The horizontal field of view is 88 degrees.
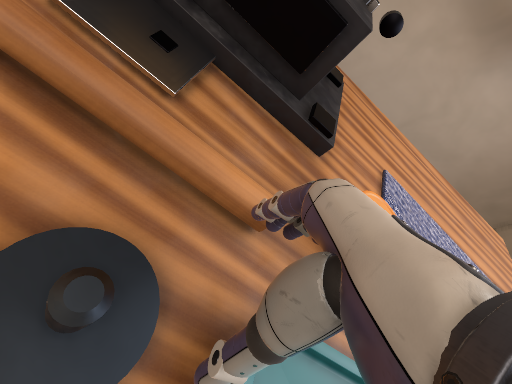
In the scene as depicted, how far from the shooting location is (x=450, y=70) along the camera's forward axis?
6.184ft

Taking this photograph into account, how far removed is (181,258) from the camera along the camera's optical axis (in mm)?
246

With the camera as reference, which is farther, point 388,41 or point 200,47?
point 388,41

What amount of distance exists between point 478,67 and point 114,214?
2.466m

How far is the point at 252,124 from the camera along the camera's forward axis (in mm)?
399

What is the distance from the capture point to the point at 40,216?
19.7 cm

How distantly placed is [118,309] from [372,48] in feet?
7.492

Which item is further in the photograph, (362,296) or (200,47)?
(200,47)

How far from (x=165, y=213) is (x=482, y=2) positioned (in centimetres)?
230.1

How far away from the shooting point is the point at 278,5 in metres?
0.353

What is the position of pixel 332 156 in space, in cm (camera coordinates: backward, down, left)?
(-50.3, -6.8, -14.6)

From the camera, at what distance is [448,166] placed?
2.393 metres

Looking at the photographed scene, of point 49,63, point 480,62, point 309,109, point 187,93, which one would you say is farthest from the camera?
point 480,62

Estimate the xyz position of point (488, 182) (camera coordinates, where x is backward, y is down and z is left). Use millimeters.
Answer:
(-2389, -86, -2101)

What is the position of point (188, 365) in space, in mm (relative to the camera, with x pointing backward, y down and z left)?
(-211, 139, 54)

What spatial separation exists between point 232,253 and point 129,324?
0.119 metres

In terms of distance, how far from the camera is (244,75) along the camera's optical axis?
0.405 meters

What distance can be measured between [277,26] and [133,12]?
188 mm

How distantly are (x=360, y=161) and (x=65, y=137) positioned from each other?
1.689ft

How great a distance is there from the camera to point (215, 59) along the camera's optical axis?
1.314 ft

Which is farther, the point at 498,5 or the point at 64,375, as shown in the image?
the point at 498,5

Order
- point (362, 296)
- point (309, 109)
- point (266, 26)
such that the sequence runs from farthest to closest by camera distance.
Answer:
point (309, 109) > point (266, 26) > point (362, 296)

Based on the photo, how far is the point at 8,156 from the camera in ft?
0.660
